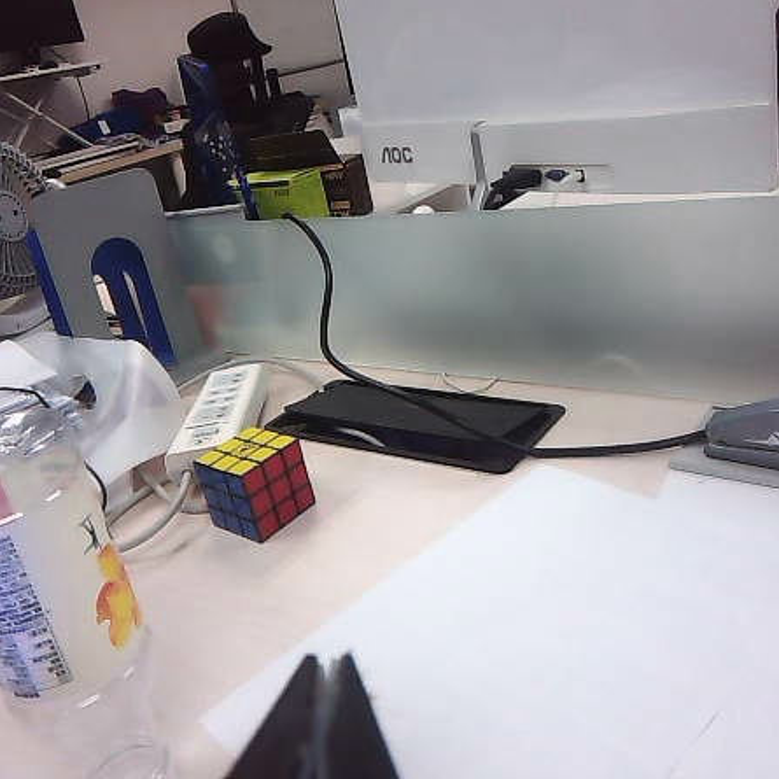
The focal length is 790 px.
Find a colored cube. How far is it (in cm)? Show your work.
Position in the image: (256, 485)
Opposite edges: (239, 435), (273, 532)
Span in the image = √((273 - 239)² + (532 - 435)²) = 103 px
Physical span ≈ 7.9 cm
Distance = focal length × physical span / span in the image = 790 × 7.9 / 103 = 60.6 cm
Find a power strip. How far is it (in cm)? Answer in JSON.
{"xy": [228, 403], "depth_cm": 73.0}
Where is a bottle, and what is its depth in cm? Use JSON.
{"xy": [2, 494], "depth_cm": 30.2}
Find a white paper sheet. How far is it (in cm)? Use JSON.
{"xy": [590, 629], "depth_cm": 43.8}
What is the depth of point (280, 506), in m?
0.591
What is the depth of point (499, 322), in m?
0.737
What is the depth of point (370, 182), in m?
1.143
